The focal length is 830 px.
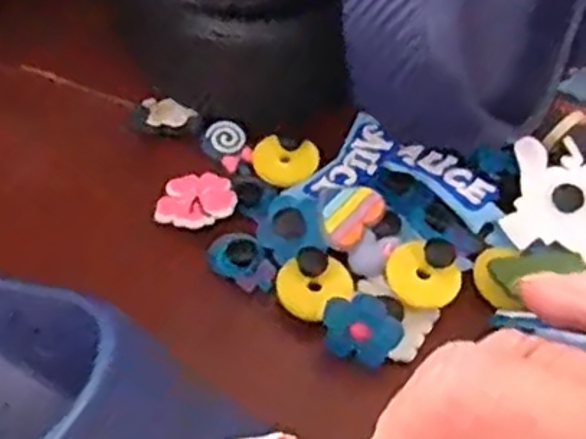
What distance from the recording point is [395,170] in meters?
0.308

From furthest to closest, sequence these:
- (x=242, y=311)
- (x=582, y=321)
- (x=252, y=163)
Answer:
(x=252, y=163) > (x=242, y=311) > (x=582, y=321)

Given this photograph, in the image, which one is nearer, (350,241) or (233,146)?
(350,241)

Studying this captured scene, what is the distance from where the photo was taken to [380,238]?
28.9 cm

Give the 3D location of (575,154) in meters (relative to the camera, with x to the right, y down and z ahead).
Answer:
(0.100, -0.023, 0.298)

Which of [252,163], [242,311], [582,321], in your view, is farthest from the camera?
[252,163]

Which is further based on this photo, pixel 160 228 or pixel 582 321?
pixel 160 228

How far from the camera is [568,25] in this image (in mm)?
303

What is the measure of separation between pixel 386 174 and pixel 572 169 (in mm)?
65

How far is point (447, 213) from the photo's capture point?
11.61 inches

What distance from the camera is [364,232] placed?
286mm

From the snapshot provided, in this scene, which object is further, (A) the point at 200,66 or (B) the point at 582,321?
(A) the point at 200,66

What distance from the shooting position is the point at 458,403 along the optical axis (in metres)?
0.138

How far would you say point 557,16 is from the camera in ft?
0.972

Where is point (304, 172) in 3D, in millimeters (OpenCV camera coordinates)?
(4, -18, 309)

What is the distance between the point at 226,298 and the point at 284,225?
3.2 cm

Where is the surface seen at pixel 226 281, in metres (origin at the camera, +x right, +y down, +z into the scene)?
(-0.023, 0.021, 0.281)

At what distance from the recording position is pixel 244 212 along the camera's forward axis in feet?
0.956

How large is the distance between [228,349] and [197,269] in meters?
0.029

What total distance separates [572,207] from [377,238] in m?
0.068

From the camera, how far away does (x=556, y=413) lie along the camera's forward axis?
0.130 m

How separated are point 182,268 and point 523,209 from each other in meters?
0.121

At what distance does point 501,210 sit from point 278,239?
3.16 inches
